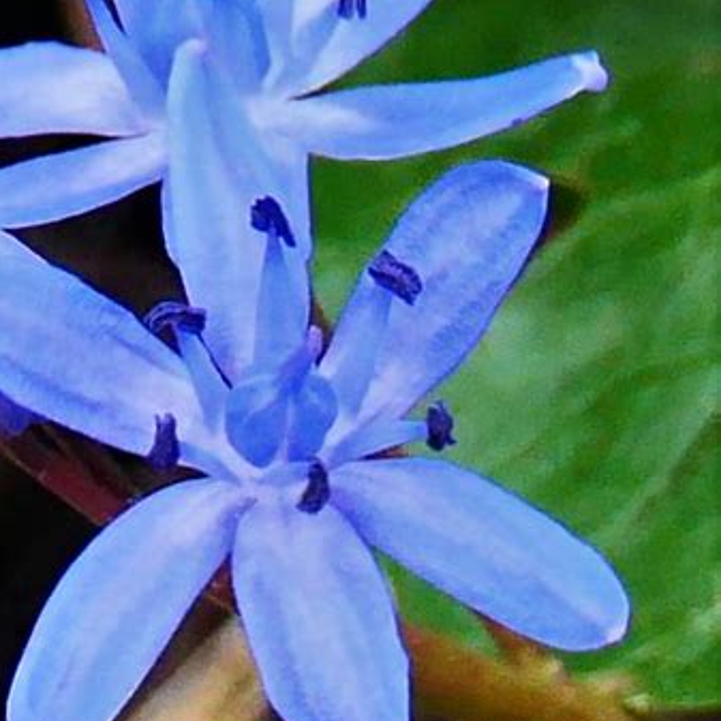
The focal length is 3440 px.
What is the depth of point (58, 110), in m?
0.133
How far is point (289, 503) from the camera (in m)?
0.122
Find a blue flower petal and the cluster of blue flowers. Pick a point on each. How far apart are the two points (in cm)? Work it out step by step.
Blue flower petal: at (225, 204), depth ≈ 12.2 cm
Cluster of blue flowers: at (240, 270), depth ≈ 12.2 cm
Offset across the image ≈ 0.2 cm
Depth offset = 12.2 - 12.2 = 0.0 cm
Total distance = √(offset across the image² + depth offset²) = √(0.2² + 0.0²) = 0.2 cm
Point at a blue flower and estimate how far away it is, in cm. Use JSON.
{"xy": [197, 43], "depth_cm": 12.4}
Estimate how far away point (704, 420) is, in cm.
16.1
